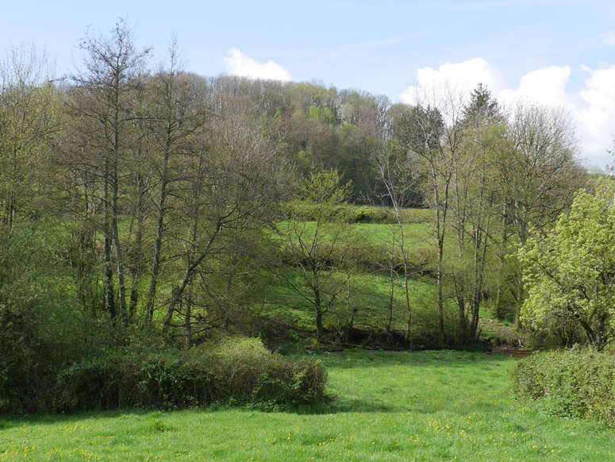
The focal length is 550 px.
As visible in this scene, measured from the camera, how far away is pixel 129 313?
73.1 ft

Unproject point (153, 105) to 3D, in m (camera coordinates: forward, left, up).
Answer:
(22.57, 6.32, 5.12)

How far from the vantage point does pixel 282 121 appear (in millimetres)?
61682

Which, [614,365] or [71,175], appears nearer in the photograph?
[614,365]

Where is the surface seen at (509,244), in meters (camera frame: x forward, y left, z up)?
(34.95, -12.42, -0.83)

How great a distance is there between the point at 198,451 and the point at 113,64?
16.0m

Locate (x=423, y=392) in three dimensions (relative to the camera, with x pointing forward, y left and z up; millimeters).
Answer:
(20316, -4216, -5901)

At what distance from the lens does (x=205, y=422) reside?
13738 mm

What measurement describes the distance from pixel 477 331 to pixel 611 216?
17.1 metres

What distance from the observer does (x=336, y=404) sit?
55.9 feet

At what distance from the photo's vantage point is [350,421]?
13.5 m

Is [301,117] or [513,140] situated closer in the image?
[513,140]

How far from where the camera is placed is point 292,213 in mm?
33736

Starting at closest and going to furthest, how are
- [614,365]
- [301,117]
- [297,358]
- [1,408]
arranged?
1. [614,365]
2. [1,408]
3. [297,358]
4. [301,117]

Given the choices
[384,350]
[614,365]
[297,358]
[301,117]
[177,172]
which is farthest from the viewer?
[301,117]

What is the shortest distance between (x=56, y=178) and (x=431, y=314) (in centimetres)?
2356

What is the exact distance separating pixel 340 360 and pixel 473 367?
654 cm

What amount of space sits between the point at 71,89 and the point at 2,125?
348 centimetres

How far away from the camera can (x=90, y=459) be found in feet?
33.6

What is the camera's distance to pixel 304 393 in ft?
54.0

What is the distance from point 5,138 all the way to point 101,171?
4458 millimetres

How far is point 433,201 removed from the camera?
37.1 metres

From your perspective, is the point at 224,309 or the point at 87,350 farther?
the point at 224,309
